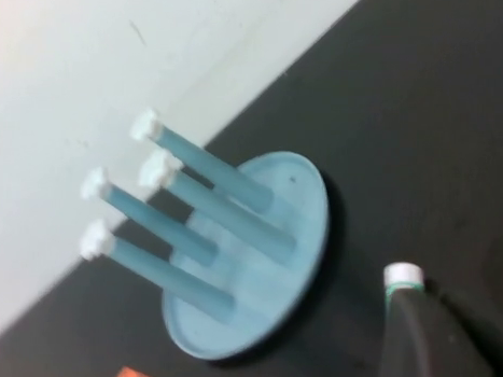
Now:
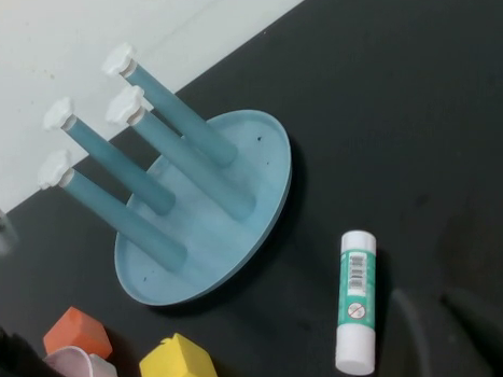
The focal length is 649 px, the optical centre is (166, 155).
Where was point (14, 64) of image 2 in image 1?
[48, 136]
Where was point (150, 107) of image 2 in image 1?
[180, 165]
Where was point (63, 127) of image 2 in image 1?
[99, 195]
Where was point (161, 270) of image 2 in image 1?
[211, 322]
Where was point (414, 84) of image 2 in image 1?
[436, 108]
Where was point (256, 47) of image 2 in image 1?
[278, 90]
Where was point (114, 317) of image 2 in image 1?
[172, 374]
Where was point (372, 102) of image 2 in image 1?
[398, 131]
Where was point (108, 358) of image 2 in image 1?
out of view
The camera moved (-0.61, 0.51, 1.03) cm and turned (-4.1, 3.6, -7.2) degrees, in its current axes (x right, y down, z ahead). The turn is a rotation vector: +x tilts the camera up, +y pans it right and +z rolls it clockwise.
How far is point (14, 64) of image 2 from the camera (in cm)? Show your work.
Match in image 1: (48, 136)
Lens distortion: small
Without the rotation = (48, 136) rotated by (4.1, -3.6, 7.2) degrees = (11, 71)
Parallax in y = 71 - 64 = 7 px, too small to triangulate
Depth ~ 57.0 cm
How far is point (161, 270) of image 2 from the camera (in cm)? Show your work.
Match in image 1: (211, 322)
Lens distortion: small
Without the rotation = (211, 322) rotated by (4.1, -3.6, 7.2) degrees = (152, 275)
Parallax in x = 152 - 161 = -9 px, too small to triangulate
Depth ~ 43.0 cm
